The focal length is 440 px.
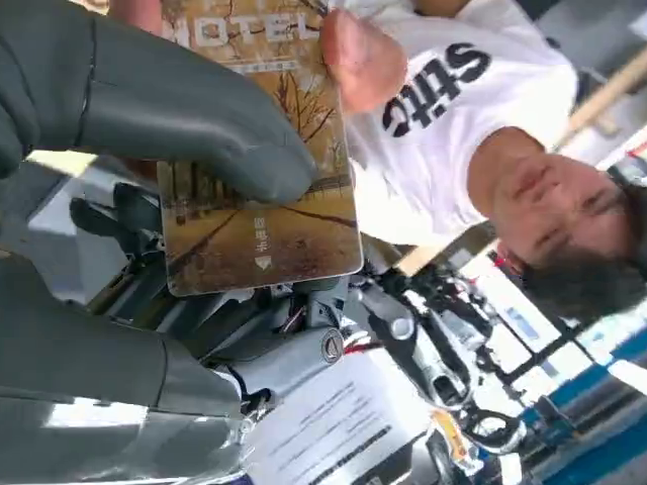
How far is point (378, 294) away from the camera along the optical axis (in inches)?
71.78

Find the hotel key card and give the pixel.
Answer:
(261,238)

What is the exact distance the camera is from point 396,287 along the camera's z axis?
6.487 ft

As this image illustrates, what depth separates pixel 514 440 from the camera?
1.746 m

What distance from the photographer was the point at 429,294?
171.79 inches
